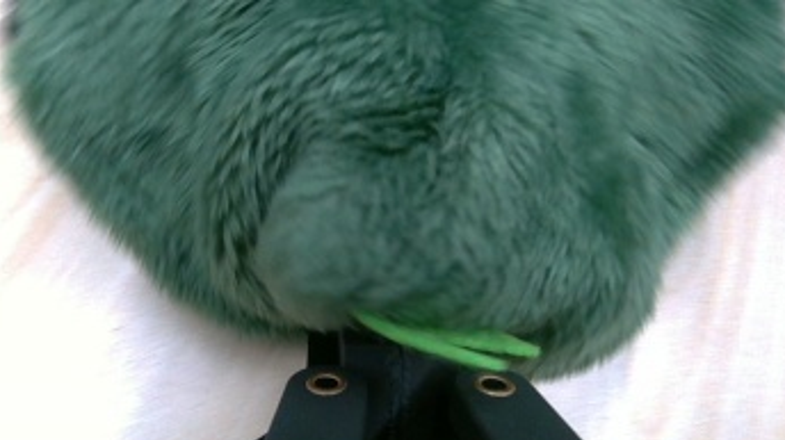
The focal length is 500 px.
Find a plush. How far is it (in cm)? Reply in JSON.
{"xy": [425, 165], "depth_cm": 7.1}
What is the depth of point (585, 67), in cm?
7.6
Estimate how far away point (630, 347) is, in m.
0.122
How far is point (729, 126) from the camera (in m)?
0.080
